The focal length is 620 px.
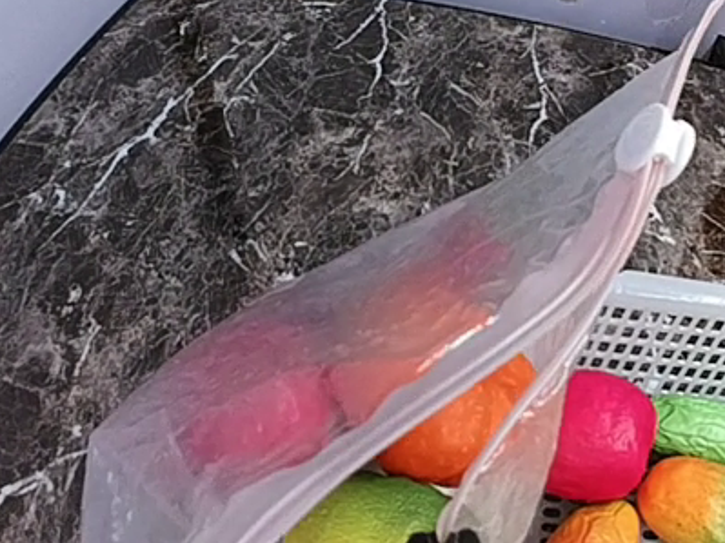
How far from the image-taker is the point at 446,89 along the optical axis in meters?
0.564

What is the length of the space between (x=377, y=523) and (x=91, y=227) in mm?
374

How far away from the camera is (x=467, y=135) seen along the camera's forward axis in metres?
0.530

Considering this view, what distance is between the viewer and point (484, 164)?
510mm

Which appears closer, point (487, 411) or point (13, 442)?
point (487, 411)

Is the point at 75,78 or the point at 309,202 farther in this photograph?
the point at 75,78

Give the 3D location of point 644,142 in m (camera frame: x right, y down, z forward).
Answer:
(0.057, -0.026, 0.116)

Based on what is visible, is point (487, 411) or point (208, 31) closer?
point (487, 411)

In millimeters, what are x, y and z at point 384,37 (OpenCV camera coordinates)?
(20, -243, 617)

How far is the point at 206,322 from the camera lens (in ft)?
1.394

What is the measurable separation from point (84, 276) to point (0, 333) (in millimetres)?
80

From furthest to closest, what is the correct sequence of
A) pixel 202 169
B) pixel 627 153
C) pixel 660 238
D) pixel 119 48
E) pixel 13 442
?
1. pixel 119 48
2. pixel 202 169
3. pixel 660 238
4. pixel 13 442
5. pixel 627 153

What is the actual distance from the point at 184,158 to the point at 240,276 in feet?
0.449

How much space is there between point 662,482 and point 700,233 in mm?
247

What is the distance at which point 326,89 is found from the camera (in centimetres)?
56.7

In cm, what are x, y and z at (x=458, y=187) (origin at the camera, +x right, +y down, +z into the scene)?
(7.7, -6.7, 49.5)

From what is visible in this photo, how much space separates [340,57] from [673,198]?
34.5 centimetres

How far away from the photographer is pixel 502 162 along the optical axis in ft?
1.680

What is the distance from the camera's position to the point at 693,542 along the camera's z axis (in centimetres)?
28.1

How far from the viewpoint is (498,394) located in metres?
0.212

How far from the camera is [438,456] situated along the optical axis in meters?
0.213

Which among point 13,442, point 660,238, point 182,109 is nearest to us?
point 13,442

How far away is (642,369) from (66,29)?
0.654 metres
